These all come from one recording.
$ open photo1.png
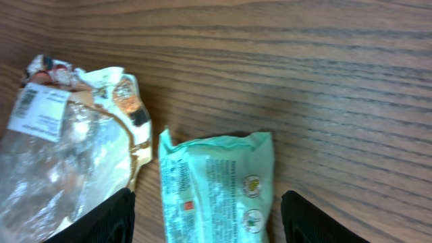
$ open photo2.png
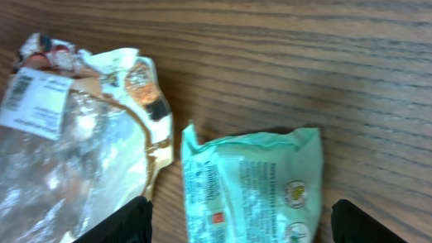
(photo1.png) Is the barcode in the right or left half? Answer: left
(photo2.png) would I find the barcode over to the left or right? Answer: left
